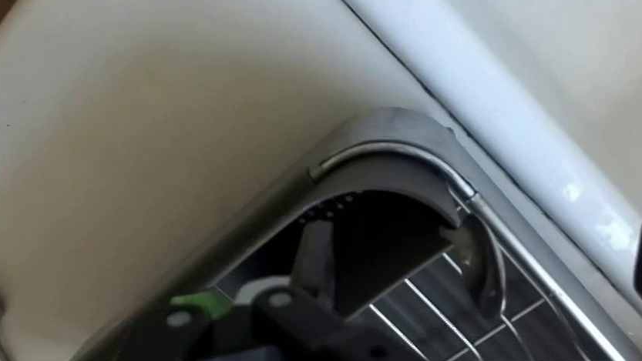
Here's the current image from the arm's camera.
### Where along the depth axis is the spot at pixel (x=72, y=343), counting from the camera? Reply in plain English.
The spot at pixel (x=72, y=343) appears at a camera distance of 19.2 inches.

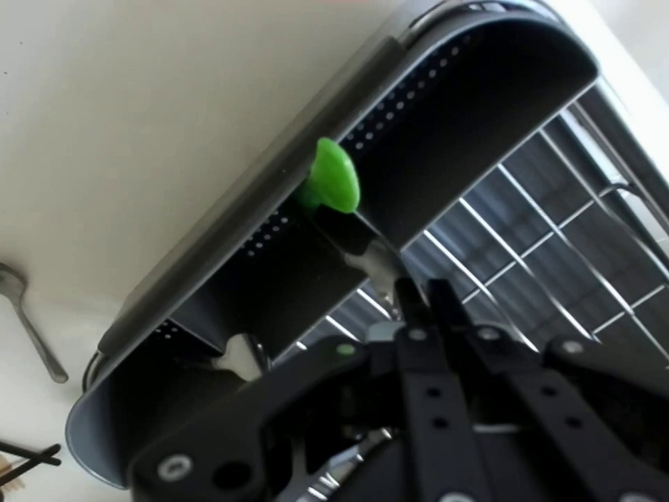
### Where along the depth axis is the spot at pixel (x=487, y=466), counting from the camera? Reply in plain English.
The spot at pixel (x=487, y=466) appears at a camera distance of 3.3 inches.

